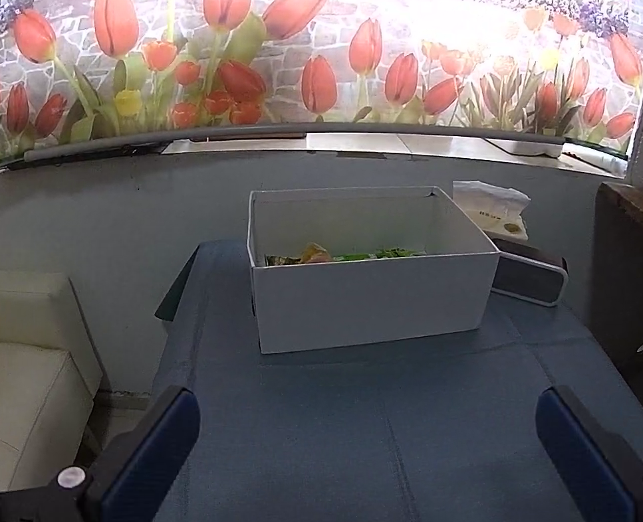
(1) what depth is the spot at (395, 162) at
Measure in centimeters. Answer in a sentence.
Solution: From the viewpoint of this photo, the spot at (395, 162) is 74.8 cm away.
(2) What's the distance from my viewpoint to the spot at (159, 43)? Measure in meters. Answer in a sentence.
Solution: Along the camera's viewing axis, the spot at (159, 43) is 0.574 m out.
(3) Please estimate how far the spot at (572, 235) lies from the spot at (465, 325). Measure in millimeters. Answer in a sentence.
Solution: The direct distance between the spot at (572, 235) and the spot at (465, 325) works out to 553 mm.
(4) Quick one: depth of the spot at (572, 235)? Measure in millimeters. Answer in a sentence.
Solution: From where the picture was taken, the spot at (572, 235) is about 844 mm away.
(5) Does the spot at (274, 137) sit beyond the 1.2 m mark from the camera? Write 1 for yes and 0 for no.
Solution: 0
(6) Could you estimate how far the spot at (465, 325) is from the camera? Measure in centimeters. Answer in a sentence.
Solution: The spot at (465, 325) lies at roughly 50.4 cm from the camera.
